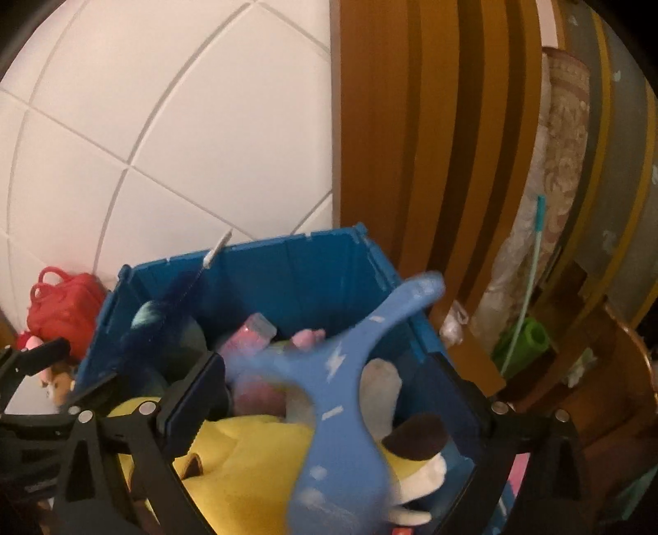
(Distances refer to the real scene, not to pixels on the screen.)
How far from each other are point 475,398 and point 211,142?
0.530m

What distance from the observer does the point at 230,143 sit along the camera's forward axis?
1.383 ft

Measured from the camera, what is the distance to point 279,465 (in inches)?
4.30

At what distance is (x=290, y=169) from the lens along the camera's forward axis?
489 millimetres

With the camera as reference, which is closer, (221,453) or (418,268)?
(221,453)

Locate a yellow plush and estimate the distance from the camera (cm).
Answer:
[255,449], 12.2 cm

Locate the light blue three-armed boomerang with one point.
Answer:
(341, 412)

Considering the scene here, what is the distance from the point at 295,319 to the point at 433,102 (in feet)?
1.523

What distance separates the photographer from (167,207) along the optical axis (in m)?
0.462

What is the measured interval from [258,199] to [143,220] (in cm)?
27.5

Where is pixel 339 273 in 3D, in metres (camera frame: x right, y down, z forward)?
(0.027, -0.008, 0.432)

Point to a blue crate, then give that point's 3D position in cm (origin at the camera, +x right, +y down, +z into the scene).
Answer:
(288, 268), at (-5.6, -1.7, 40.3)

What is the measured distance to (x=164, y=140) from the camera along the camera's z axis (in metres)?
0.374

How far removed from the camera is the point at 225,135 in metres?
0.409

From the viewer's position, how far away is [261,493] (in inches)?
3.57

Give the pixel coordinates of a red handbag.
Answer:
(62, 309)

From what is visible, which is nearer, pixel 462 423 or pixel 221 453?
pixel 462 423

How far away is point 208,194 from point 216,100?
201mm

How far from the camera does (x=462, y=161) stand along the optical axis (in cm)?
40.7

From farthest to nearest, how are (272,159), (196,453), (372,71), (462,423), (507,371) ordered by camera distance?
(507,371) → (272,159) → (372,71) → (196,453) → (462,423)

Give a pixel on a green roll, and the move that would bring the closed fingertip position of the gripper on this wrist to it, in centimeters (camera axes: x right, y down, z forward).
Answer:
[522,342], offset (80.0, 21.8, 63.7)

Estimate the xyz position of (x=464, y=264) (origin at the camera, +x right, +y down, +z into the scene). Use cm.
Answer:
(36.4, -3.6, 58.7)
